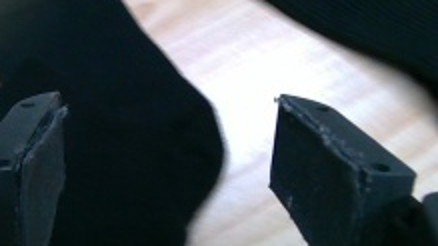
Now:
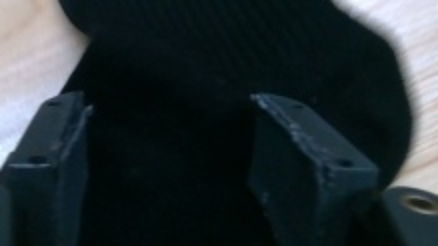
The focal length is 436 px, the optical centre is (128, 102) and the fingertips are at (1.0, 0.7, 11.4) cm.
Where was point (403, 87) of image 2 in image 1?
[218, 133]
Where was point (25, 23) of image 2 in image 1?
out of view
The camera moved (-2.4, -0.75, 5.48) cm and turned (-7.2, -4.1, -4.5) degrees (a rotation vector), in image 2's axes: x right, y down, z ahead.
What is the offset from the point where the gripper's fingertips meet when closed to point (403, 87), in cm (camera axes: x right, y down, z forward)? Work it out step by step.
Match in image 1: (218, 133)
Lens distortion: small
Corrected for the turn = (218, 133) rotated by (7.2, 4.1, 4.5) degrees = (250, 87)
Shift in x = 250 - 403 = -153 px
Pixels from centre = 250 - 128 = 122 px
Depth = (focal length * move right - pixels from centre * move ahead) / shift = (436 * (-2.4) - 122 * 5.48) / (-153) = (-1046.4 - 668.56) / (-153) = -1714.96 / (-153) = 11.2 cm
Right of the camera = (x - centre x) * depth / focal length = (403 - 128) * 11.2 / 436 = 7.1 cm
Down from the camera = (y - centre y) * depth / focal length = (87 - 102) * 11.2 / 436 = -0.4 cm
Offset = (right, down, depth) - fingertips = (7.1, -0.4, 11.2) - (1.0, 0.7, 11.4) = (6.1, -1.1, -0.2) cm
Is that point where the fingertips would close? no
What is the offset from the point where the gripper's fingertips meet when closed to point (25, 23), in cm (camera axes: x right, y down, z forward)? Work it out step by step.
Match in image 1: out of view, so can't triangulate
Depth: about 14.1 cm
Right of the camera = (x - centre x) * depth / focal length = (25 - 128) * 14.1 / 436 = -3.3 cm
Down from the camera = (y - centre y) * depth / focal length = (23 - 102) * 14.1 / 436 = -2.6 cm
Offset = (right, down, depth) - fingertips = (-3.3, -2.6, 14.1) - (1.0, 0.7, 11.4) = (-4.3, -3.3, 2.7) cm
Is that point where the fingertips would close? no
